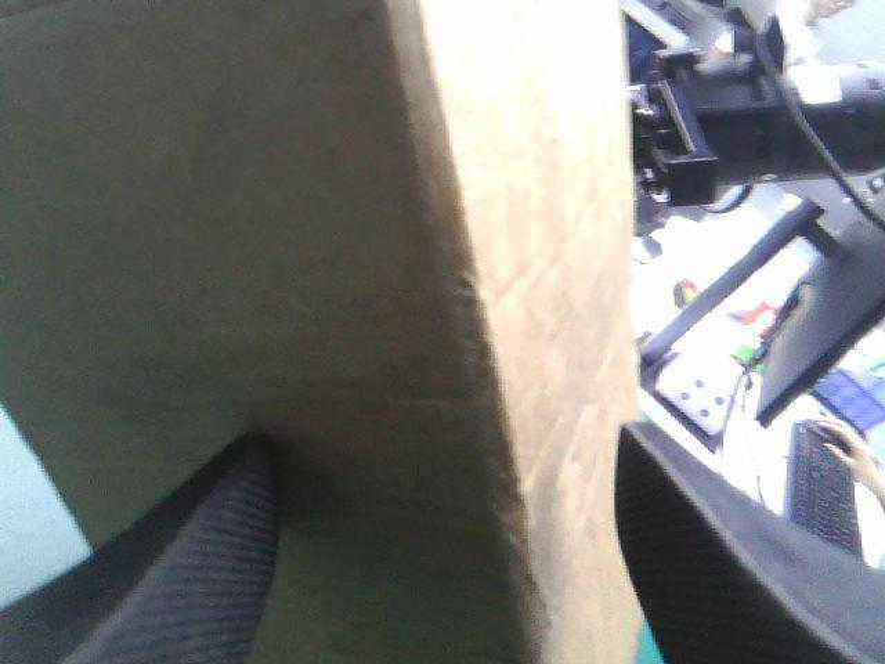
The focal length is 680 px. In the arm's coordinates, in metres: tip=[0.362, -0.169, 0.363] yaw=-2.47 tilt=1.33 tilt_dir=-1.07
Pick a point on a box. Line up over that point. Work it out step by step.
Box: pixel (345, 251)
Where the gripper would land: (446, 477)
Error right in the image ≈ -0.037 m
Error up in the image ≈ 0.005 m
Image right, in the arm's axes = (cos(yaw), sin(yaw)) = (cos(-2.47), sin(-2.47)) = (-0.783, -0.622)
Image up, in the arm's axes = (-sin(yaw), cos(yaw)) = (0.622, -0.783)
Move = error right × image right + error up × image up = -0.037 × (-0.783, -0.622) + 0.005 × (0.622, -0.783) = (0.032, 0.019) m
Target = tip + move = (0.362, -0.169) + (0.032, 0.019) = (0.394, -0.150) m
Distance to move = √(0.032² + 0.019²) = 0.037 m
Lined up before moving (within 0.02 m)? 0.037 ≥ 0.02, so no
